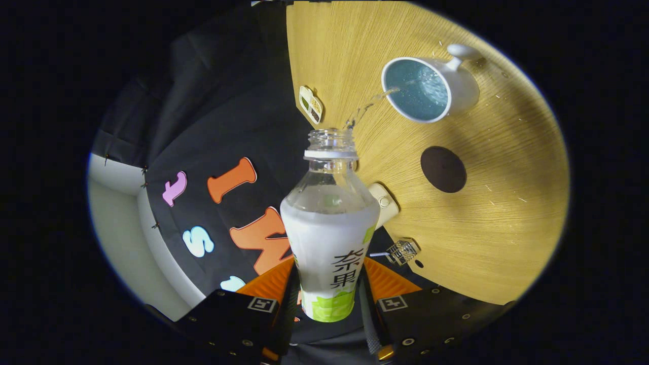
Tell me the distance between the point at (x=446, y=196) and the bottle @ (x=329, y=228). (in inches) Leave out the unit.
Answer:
13.1
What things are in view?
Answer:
A bottle held by a gripper, a mug, colorful letters, a dark round spot and a few small items on a wooden surface.
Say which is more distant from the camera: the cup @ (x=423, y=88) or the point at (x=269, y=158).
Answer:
point at (x=269, y=158)
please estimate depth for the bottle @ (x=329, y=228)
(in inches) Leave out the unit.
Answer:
3.1
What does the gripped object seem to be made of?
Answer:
Clear plastic
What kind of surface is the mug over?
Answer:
A light wood-grain tabletop
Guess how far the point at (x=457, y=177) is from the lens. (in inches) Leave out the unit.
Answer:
9.6
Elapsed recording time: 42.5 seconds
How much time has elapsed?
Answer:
42.5 seconds
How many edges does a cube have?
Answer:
Twelve
